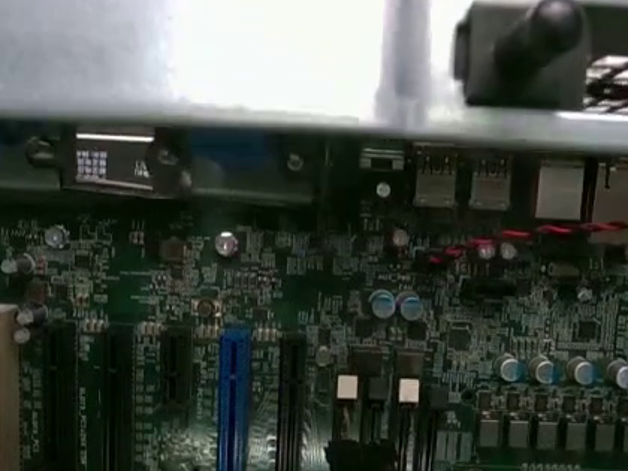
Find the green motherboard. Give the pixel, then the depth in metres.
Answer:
(305, 361), 0.206 metres

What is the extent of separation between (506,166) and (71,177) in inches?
5.67

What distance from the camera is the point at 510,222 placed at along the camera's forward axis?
201 millimetres

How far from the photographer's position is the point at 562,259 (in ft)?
0.670

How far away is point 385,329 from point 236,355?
5.2 cm

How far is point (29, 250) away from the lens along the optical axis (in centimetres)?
20.8

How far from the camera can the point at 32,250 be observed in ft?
0.681

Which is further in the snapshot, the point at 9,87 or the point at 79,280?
the point at 79,280

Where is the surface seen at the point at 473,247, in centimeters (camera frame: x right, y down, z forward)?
(5.4, 0.4, 20.0)

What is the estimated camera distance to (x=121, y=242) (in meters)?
0.207

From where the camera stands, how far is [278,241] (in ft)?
0.676

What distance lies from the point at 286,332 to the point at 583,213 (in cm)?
10.5

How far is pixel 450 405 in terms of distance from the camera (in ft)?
0.677

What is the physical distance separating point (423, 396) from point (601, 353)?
2.61 inches

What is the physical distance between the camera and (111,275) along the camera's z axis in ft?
0.680

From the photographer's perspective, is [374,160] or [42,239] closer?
[374,160]

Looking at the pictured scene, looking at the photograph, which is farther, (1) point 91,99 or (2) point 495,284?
(2) point 495,284

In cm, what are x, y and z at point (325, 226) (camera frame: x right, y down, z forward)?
(0.4, -0.3, 20.6)
